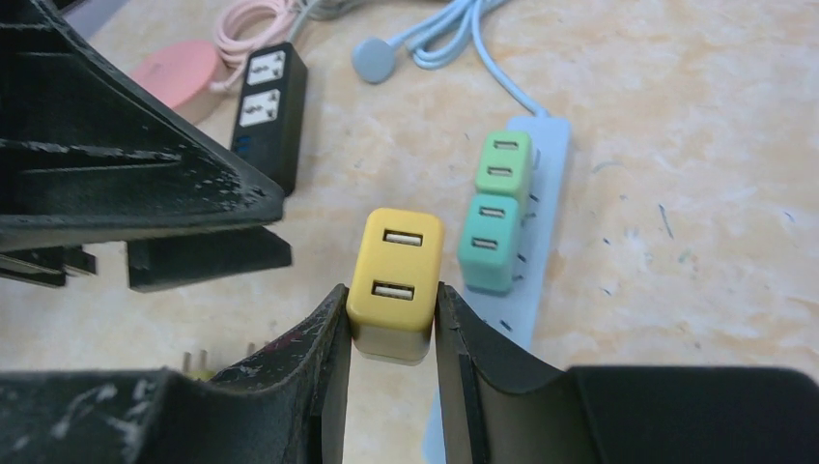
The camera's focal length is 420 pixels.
- Is the yellow USB plug nearer to the camera than the black adapter, or the other way round?
- The closer one is the yellow USB plug.
- The yellow USB plug: how long (centimetres)?
- It's 4.8 cm long.
- What would you say the width of the yellow USB plug is (centimetres)?
- Just about 2.5 cm.
